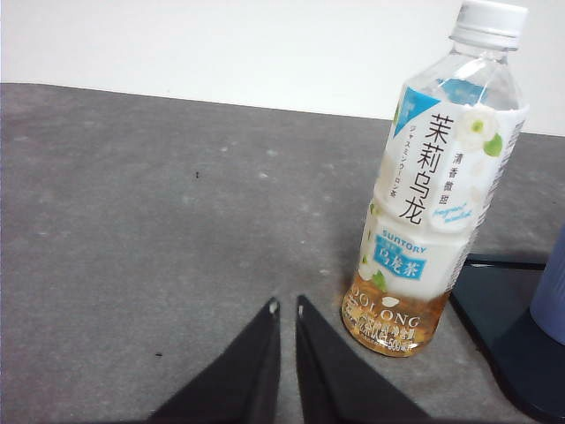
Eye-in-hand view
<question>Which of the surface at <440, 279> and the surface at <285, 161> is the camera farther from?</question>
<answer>surface at <285, 161></answer>
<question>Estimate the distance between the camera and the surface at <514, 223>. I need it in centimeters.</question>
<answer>46.7</answer>
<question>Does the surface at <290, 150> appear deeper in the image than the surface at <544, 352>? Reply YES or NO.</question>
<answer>YES</answer>
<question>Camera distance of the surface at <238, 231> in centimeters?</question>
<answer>37.4</answer>
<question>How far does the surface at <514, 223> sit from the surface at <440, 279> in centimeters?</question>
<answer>29.8</answer>
